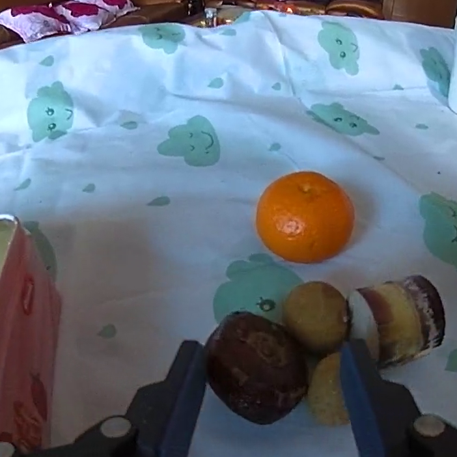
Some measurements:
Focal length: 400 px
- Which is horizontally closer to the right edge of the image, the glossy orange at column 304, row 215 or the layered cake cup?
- The layered cake cup
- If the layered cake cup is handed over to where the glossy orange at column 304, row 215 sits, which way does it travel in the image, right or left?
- Left
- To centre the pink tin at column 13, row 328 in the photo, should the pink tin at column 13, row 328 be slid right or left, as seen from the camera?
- Right
